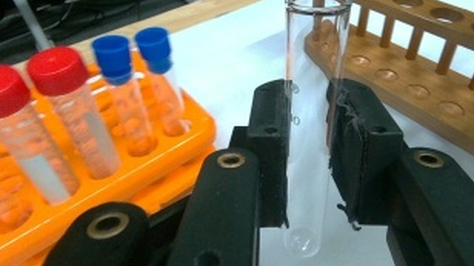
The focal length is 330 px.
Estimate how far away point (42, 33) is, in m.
1.411
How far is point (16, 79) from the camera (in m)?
0.127
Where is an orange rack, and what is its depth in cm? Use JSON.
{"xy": [153, 180], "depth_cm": 18.9}
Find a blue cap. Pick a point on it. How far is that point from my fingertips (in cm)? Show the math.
Where the fingertips would meet: at (309, 116), depth ≈ 11.2 cm
Blue cap: at (110, 46), depth ≈ 14.8 cm
Ahead = object depth − fingertip depth = 14.8 − 11.2 = 3.6 cm
Right of the fingertips ≈ -8.5 cm
Down from the fingertips ≈ -2.9 cm
Total distance = √(ahead² + right² + down²) = √(3.6² + (-8.5)² + (-2.9)²) = 9.7 cm
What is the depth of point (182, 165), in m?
0.208
